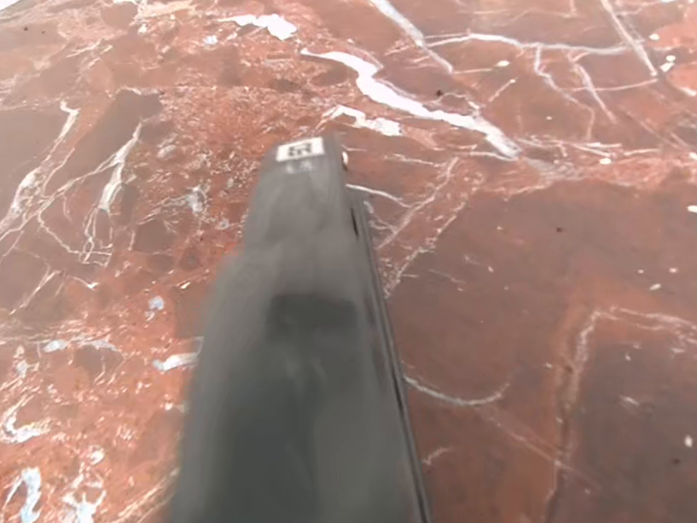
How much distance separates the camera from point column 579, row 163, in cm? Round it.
20 centimeters.
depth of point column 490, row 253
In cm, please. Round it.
18 centimeters.
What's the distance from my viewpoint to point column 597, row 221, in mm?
179 millimeters.
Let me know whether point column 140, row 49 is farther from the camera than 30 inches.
No.
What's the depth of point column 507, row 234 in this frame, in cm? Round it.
18 centimeters.
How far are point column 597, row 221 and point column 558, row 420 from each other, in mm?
64 millimeters.
